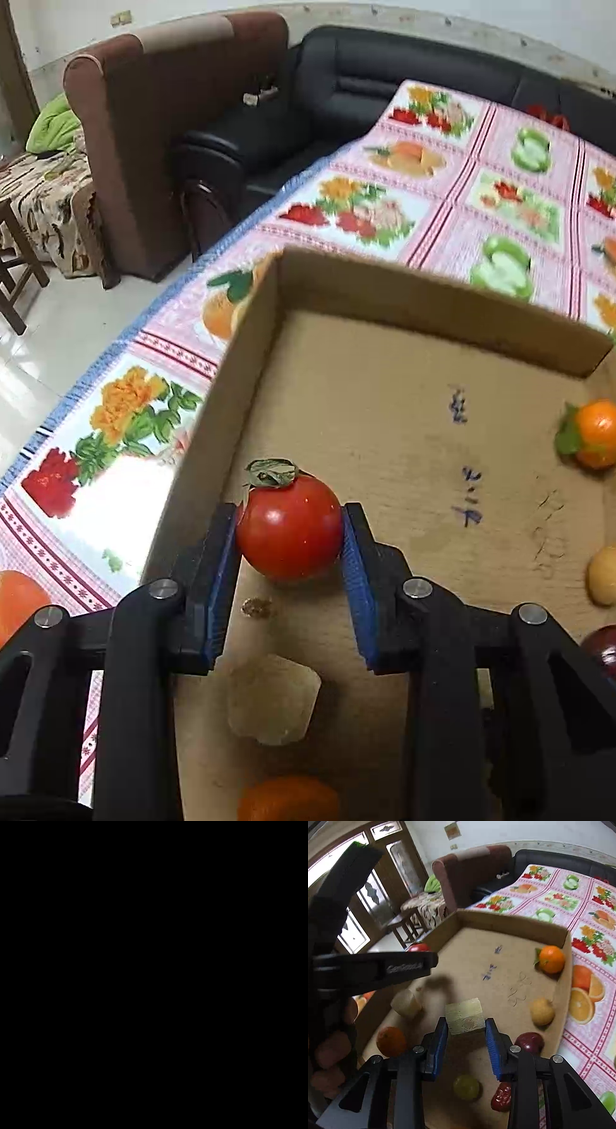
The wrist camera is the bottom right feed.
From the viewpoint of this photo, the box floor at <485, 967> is 0.195 m away.
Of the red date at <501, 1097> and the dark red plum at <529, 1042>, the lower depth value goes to the red date.
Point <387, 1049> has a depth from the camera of 0.122 m.
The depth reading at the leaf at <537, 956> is 0.162 m.
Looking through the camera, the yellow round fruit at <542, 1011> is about 0.117 m away.
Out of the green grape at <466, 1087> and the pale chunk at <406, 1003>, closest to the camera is the green grape.
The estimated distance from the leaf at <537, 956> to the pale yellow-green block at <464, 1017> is 0.118 m.
